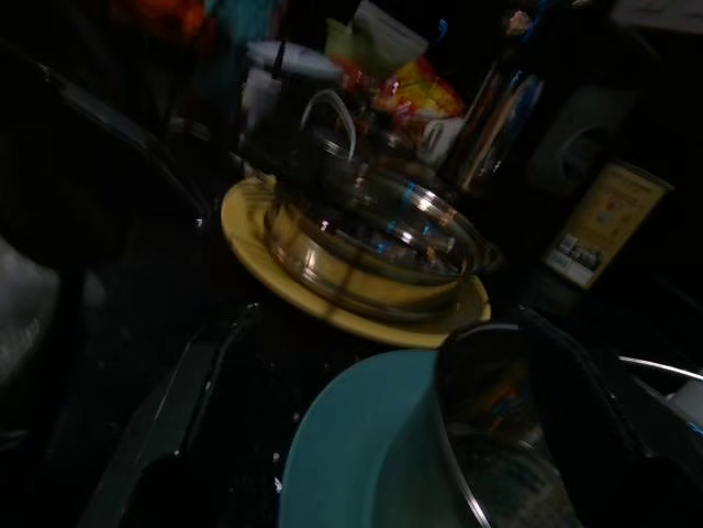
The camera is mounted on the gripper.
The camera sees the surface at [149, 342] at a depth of 215 millimetres.
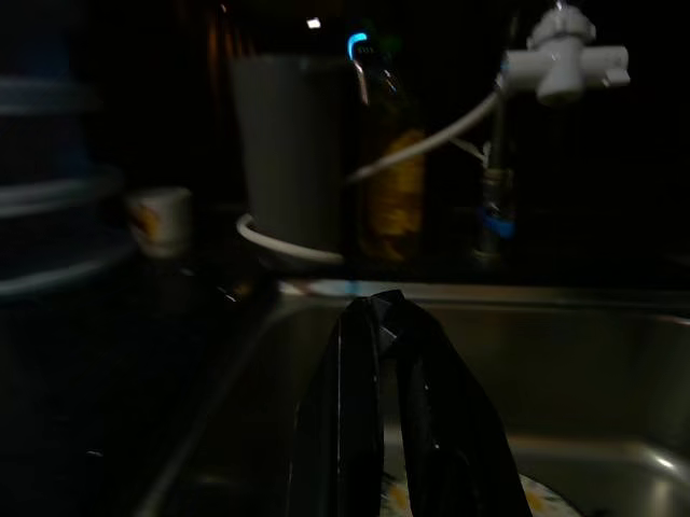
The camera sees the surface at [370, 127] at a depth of 519 millimetres.
